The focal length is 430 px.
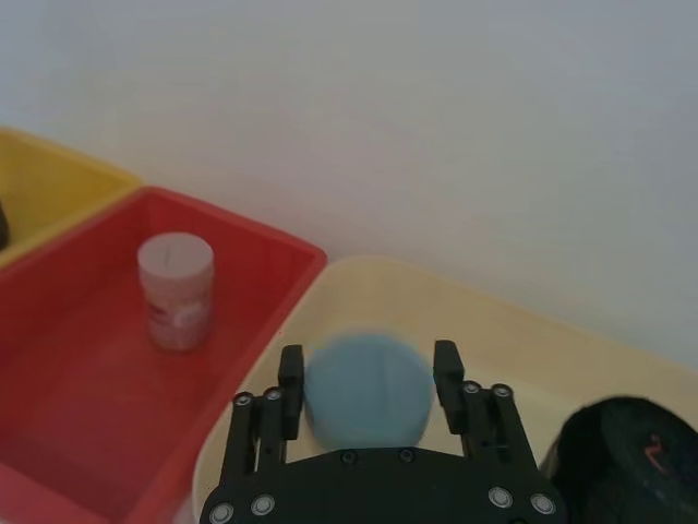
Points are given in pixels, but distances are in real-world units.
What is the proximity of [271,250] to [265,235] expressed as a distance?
0.014 m

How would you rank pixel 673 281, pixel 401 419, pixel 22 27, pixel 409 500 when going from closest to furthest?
pixel 409 500, pixel 401 419, pixel 673 281, pixel 22 27

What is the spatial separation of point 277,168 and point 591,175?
25.9cm

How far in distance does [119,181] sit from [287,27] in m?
0.220

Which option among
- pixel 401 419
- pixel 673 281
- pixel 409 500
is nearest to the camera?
pixel 409 500

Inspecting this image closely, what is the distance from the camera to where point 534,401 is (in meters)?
0.364

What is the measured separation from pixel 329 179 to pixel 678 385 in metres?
0.319

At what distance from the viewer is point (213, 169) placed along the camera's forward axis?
0.429m

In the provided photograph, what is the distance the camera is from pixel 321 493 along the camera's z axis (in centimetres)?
10.3

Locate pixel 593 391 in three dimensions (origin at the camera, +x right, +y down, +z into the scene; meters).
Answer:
(0.203, 0.106, 0.348)

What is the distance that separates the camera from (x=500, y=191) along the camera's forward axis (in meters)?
0.340

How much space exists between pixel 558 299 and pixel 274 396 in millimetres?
312

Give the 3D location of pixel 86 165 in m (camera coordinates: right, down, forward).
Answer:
(-0.251, -0.094, 0.413)

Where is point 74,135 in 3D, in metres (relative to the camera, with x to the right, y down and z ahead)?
(-0.316, -0.148, 0.497)

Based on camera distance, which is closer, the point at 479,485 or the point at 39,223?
the point at 479,485

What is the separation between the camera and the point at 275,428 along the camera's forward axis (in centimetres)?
13.7

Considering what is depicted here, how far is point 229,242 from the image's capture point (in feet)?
1.273

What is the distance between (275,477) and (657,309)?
0.362 meters

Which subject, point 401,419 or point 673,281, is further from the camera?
point 673,281

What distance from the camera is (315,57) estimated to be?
0.328 metres

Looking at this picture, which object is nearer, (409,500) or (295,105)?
(409,500)

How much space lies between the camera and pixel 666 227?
306 millimetres

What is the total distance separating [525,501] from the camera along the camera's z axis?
9.8 centimetres
